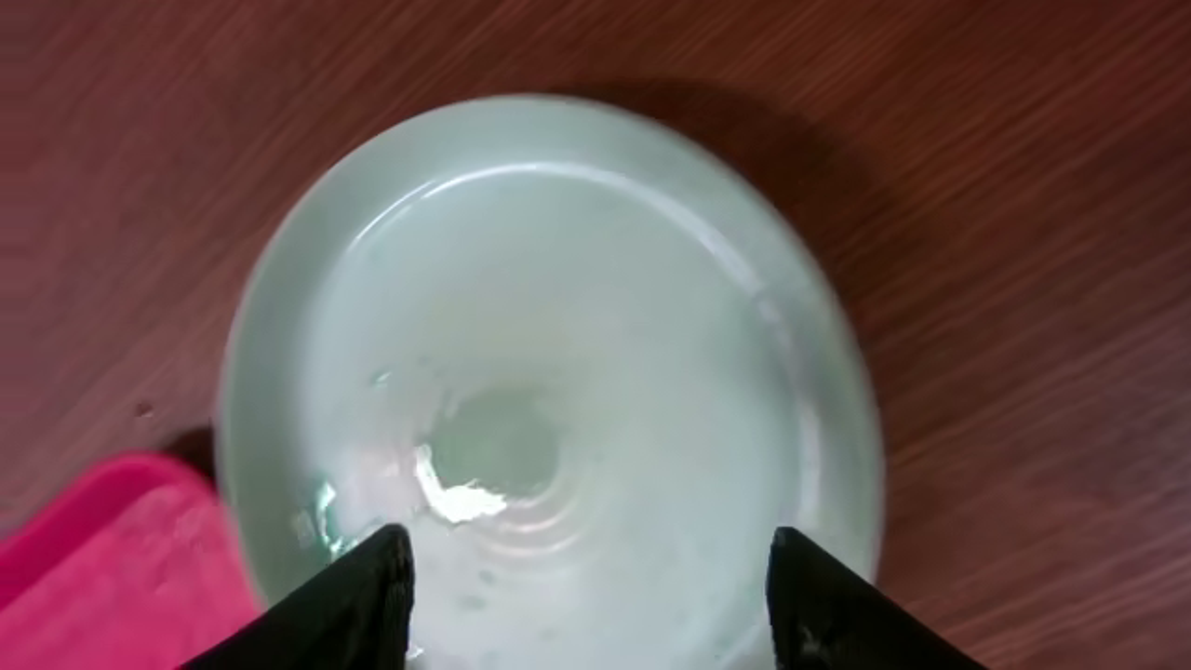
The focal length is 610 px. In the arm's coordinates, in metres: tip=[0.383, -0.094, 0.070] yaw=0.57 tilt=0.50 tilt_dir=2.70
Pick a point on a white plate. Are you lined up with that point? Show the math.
White plate: at (540, 324)
Spot straight below the gripper: (664, 458)
Offset right in the image ≈ -0.037 m
Offset up in the image ≈ 0.037 m
Image right, in the arm's axes = (cos(yaw), sin(yaw)) = (cos(0.57), sin(0.57)) = (0.842, 0.540)
Image up, in the arm's axes = (-sin(yaw), cos(yaw)) = (-0.540, 0.842)
Move = offset right · image right + offset up · image up = -0.037 · (0.842, 0.540) + 0.037 · (-0.540, 0.842) = (-0.051, 0.011) m
Goal = tip + move = (0.383, -0.094) + (-0.051, 0.011) = (0.332, -0.083) m
Distance to move = √((-0.051)² + 0.011²) = 0.052 m
Lined up (within 0.02 m)? 0.052 ≥ 0.02, so no
